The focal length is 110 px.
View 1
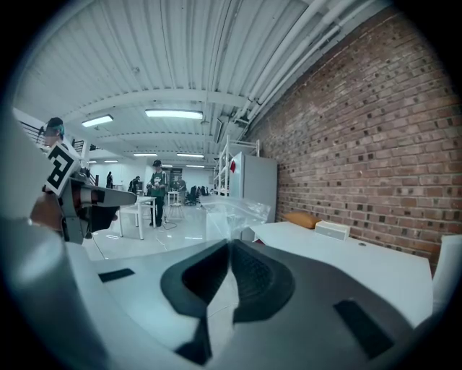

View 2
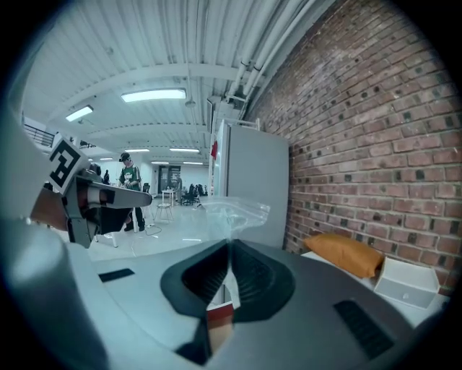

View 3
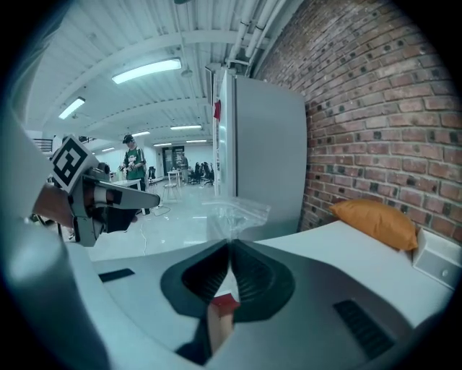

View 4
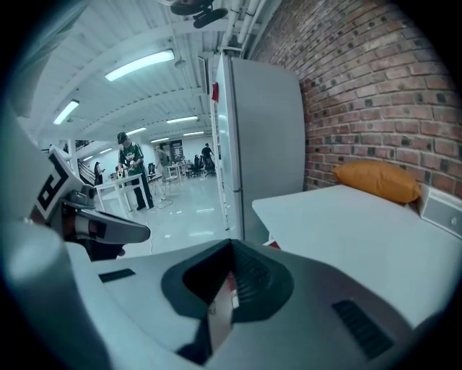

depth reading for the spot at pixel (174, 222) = 1.52 meters
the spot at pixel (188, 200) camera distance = 2.37 meters
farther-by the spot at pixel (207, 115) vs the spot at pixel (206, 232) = 2.10 meters
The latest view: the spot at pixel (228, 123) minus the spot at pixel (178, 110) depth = -2.58 meters
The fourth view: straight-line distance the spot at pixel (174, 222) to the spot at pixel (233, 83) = 1.79 meters
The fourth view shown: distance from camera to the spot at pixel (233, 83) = 0.46 meters
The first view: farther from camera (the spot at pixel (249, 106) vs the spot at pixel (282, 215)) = the spot at pixel (249, 106)
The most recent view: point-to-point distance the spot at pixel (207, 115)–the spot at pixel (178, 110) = 1.04 meters
